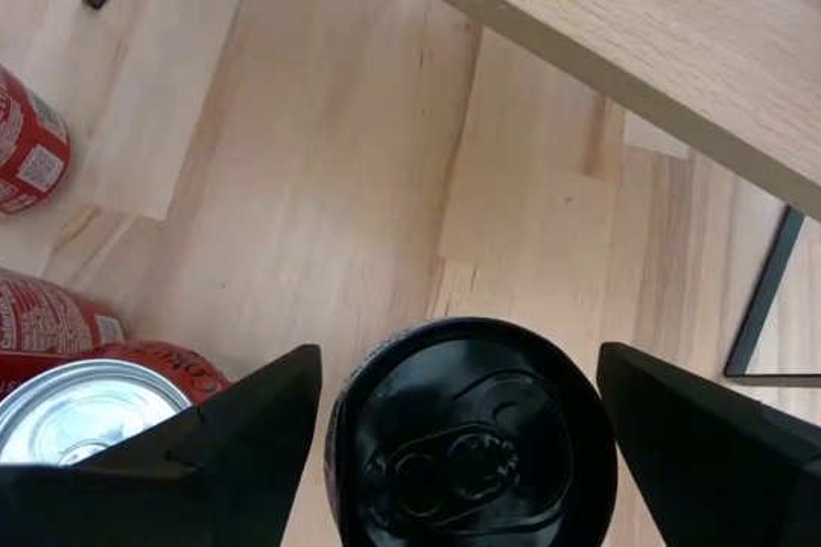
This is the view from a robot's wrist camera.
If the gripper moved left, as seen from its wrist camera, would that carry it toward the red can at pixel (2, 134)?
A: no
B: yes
B
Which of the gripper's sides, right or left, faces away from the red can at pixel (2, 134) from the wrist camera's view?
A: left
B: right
B
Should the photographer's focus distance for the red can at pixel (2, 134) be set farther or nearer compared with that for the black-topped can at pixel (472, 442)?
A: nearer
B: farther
B
